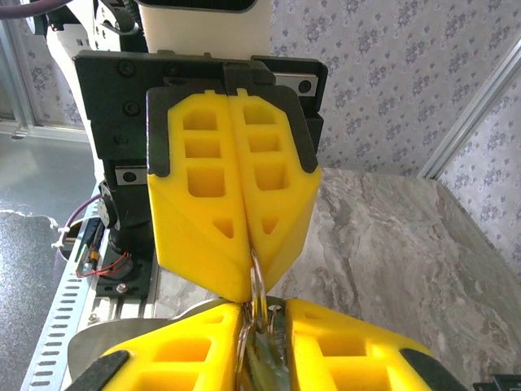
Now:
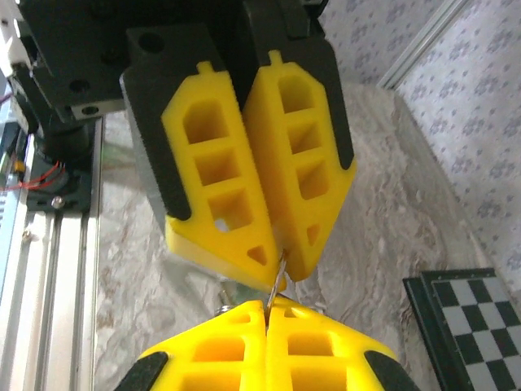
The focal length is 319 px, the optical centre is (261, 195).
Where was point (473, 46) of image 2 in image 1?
[509, 137]
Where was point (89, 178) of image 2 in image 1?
[150, 267]
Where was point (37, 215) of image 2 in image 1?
[103, 300]
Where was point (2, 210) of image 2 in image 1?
[76, 294]
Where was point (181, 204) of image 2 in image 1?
moved
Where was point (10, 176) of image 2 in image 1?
[86, 264]
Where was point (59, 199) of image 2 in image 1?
[123, 285]
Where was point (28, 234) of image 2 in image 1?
[94, 316]
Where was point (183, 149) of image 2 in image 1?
moved
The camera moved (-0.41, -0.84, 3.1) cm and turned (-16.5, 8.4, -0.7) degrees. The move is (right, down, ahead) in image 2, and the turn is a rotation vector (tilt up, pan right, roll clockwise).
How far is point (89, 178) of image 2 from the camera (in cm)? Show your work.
In image 1: (150, 267)
Lens distortion: small
With the camera's turn undone = (150, 267) rotated by (16.5, -8.4, 0.7) degrees = (97, 174)
Shift in x = 97 - 89 = 8 px, too small to triangulate
Depth ≈ 43.2 cm
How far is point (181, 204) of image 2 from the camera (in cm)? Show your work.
In image 1: it moved, so can't triangulate
Depth ≈ 7.7 cm
